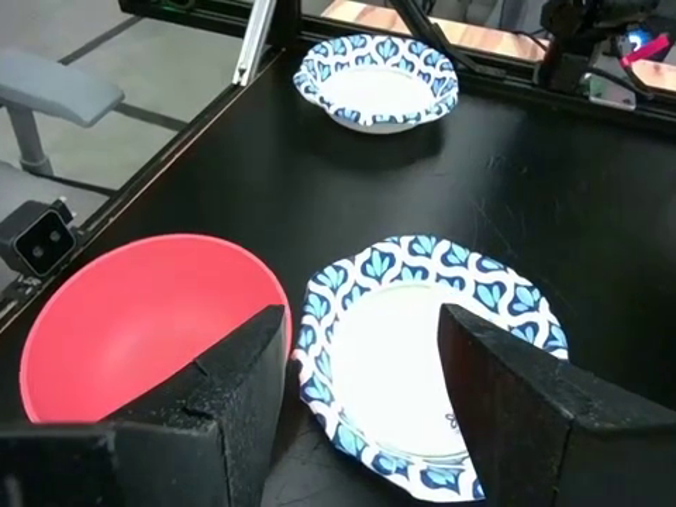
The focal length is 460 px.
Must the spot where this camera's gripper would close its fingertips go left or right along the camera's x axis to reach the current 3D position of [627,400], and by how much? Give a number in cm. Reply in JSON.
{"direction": "right", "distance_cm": 3.2}

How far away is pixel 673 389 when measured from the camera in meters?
0.327

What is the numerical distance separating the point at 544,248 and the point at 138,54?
100.68 inches

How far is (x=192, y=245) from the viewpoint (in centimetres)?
31.0

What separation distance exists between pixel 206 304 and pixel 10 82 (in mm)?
638

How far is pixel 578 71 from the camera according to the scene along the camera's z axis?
0.531 meters

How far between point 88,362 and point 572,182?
1.527ft

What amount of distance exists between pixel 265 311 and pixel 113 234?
35.8 centimetres

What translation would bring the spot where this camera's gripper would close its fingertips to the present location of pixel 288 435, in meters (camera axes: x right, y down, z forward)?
(-0.041, 0.100, 0.187)

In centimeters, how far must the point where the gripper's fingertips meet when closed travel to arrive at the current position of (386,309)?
24.5

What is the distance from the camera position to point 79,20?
263.6cm

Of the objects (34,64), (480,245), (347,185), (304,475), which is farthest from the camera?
(34,64)

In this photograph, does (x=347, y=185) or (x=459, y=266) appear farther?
(x=347, y=185)

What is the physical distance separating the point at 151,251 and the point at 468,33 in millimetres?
596

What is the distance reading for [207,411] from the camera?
0.059m

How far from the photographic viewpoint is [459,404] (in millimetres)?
95

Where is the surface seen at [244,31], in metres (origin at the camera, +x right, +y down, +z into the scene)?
(-0.137, -0.325, 0.668)

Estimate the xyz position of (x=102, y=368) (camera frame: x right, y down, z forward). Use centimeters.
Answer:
(-15.6, 7.6, 29.9)

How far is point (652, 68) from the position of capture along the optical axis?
2.052ft

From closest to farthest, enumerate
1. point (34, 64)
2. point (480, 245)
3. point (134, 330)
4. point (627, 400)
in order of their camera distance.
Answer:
1. point (627, 400)
2. point (134, 330)
3. point (480, 245)
4. point (34, 64)

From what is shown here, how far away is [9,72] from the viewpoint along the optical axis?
72.3cm

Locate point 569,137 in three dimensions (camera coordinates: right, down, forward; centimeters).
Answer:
(26.6, -13.3, 52.8)

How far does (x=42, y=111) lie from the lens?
0.690 metres

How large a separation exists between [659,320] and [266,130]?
1.367 feet

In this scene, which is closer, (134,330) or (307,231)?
(134,330)

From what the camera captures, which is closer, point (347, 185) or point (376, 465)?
point (376, 465)

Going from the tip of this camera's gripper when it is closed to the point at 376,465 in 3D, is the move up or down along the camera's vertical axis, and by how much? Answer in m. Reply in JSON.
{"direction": "down", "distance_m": 0.096}
